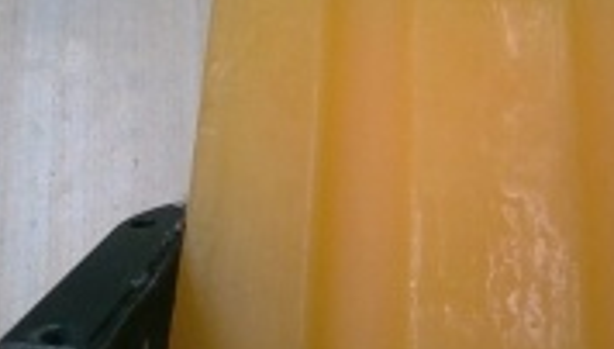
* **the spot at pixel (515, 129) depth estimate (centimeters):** 8.2
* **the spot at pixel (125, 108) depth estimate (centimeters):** 21.3
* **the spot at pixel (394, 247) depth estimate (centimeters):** 7.9
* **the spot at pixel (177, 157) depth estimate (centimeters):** 20.7
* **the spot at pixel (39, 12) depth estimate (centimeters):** 22.5
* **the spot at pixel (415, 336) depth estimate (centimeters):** 7.6
